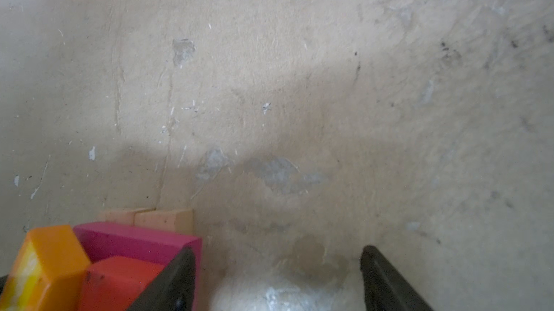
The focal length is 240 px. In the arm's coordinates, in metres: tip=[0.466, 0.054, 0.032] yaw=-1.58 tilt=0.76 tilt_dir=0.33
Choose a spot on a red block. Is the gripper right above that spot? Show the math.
Red block: pixel (118, 277)
Where the gripper would land: (286, 249)
Error right in the image ≈ -0.051 m
Error up in the image ≈ -0.003 m
Image right, in the arm's axes = (cos(yaw), sin(yaw)) = (cos(-1.58), sin(-1.58)) = (-0.009, -1.000)
Image up, in the arm's axes = (-sin(yaw), cos(yaw)) = (1.000, -0.009)
Move = error right · image right + error up · image up = -0.051 · (-0.009, -1.000) + (-0.003) · (1.000, -0.009) = (-0.003, 0.051) m
Target = tip + move = (0.466, 0.054) + (-0.003, 0.051) = (0.463, 0.105) m
Length of the move = √((-0.003)² + 0.051²) = 0.051 m
Lined up (within 0.02 m)? 0.051 ≥ 0.02, so no
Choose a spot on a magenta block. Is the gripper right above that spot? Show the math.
Magenta block: pixel (106, 239)
Where the gripper would land: (286, 249)
Error right in the image ≈ -0.073 m
Error up in the image ≈ 0.005 m
Image right, in the arm's axes = (cos(yaw), sin(yaw)) = (cos(-1.58), sin(-1.58)) = (-0.009, -1.000)
Image up, in the arm's axes = (-sin(yaw), cos(yaw)) = (1.000, -0.009)
Move = error right · image right + error up · image up = -0.073 · (-0.009, -1.000) + 0.005 · (1.000, -0.009) = (0.006, 0.073) m
Target = tip + move = (0.466, 0.054) + (0.006, 0.073) = (0.472, 0.127) m
Length of the move = √(0.006² + 0.073²) = 0.073 m
Lined up (within 0.02 m)? 0.073 ≥ 0.02, so no
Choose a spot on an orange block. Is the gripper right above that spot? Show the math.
Orange block: pixel (36, 304)
Where the gripper would land: (286, 249)
Error right in the image ≈ -0.074 m
Error up in the image ≈ -0.010 m
Image right, in the arm's axes = (cos(yaw), sin(yaw)) = (cos(-1.58), sin(-1.58)) = (-0.009, -1.000)
Image up, in the arm's axes = (-sin(yaw), cos(yaw)) = (1.000, -0.009)
Move = error right · image right + error up · image up = -0.074 · (-0.009, -1.000) + (-0.010) · (1.000, -0.009) = (-0.009, 0.074) m
Target = tip + move = (0.466, 0.054) + (-0.009, 0.074) = (0.457, 0.128) m
Length of the move = √((-0.009)² + 0.074²) = 0.075 m
Lined up (within 0.02 m)? 0.075 ≥ 0.02, so no
